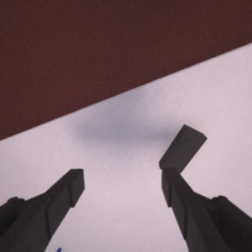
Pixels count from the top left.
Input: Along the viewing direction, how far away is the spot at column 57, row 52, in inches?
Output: ~32.1 in
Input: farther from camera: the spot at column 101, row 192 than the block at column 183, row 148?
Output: yes
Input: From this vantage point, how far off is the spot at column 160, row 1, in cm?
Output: ~65.8 cm
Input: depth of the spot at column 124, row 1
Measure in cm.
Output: ~68.4 cm
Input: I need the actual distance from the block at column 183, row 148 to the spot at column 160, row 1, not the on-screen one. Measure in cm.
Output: ~77.1 cm
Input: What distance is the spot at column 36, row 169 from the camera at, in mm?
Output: ~295 mm
